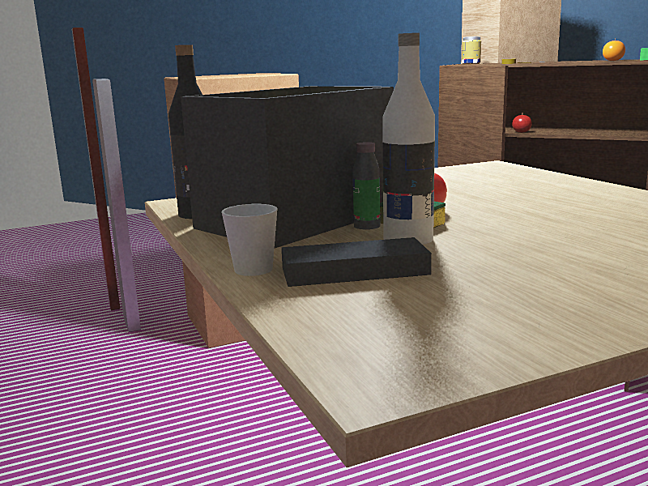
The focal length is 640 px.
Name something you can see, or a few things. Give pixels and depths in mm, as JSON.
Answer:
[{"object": "bottle", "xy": [408, 151], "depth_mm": 911}, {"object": "cup", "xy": [251, 237], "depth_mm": 821}, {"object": "box", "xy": [355, 262], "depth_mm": 801}]

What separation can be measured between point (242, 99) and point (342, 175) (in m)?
0.213

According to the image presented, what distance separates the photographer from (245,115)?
932 millimetres

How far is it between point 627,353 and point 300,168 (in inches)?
21.22

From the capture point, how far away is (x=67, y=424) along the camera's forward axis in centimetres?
226.8

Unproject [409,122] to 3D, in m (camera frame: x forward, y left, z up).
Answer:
(0.900, -0.120, 0.169)

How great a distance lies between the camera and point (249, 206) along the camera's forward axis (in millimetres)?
876

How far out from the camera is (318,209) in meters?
1.019

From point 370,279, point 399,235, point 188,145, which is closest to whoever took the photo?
point 370,279

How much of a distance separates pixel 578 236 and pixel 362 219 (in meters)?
0.332

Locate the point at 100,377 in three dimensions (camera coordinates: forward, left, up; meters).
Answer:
(2.594, 0.904, -0.546)

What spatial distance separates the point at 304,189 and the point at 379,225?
15.0cm

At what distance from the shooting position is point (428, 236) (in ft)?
3.143

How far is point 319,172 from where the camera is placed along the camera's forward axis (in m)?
1.005

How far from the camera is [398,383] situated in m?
0.555

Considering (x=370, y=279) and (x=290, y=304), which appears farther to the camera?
(x=370, y=279)

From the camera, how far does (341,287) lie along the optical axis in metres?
0.791

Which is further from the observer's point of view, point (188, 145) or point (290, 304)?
point (188, 145)
